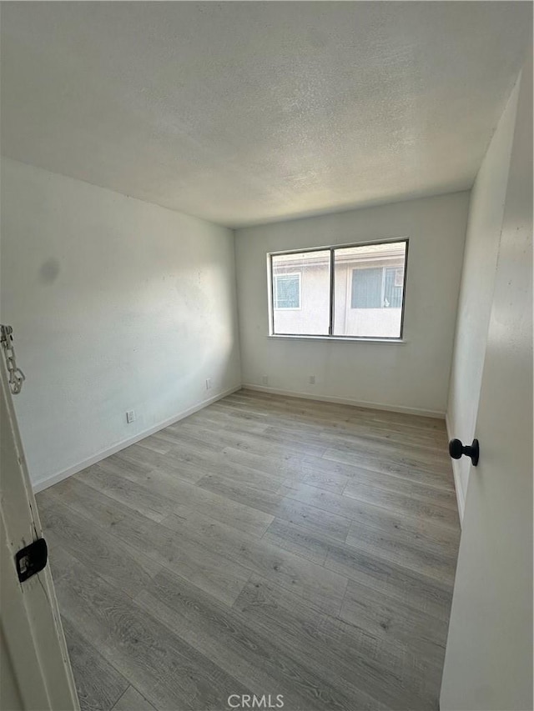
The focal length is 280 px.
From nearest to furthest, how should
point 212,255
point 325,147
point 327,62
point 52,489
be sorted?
point 327,62, point 325,147, point 52,489, point 212,255

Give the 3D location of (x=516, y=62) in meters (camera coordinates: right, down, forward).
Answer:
(1.09, -1.28, 1.21)

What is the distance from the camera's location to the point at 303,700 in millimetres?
1032

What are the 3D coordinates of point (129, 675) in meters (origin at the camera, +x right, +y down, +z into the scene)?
(-0.55, 1.28, 1.11)

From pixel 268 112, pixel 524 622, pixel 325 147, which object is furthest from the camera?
pixel 325 147

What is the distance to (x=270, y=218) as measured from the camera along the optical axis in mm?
3578

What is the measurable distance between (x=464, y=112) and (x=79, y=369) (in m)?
3.26

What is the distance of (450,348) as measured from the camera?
3119 millimetres

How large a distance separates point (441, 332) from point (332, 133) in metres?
2.39

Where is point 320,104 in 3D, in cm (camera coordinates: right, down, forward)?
(28, -133, 146)

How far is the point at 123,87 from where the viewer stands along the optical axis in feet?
4.33

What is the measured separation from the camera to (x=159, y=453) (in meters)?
2.74

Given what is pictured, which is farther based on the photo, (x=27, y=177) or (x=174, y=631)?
(x=27, y=177)

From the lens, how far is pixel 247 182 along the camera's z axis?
2.43 meters

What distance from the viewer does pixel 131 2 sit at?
0.94m

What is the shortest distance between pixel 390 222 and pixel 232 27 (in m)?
2.67

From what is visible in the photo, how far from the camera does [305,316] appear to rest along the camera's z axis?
398 cm

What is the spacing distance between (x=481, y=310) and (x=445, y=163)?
1.28 metres

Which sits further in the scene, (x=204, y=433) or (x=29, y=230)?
(x=204, y=433)

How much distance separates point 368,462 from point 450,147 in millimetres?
2487

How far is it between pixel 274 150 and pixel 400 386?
2.87 m

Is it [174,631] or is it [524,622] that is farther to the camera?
[174,631]

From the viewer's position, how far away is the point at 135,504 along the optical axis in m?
2.04
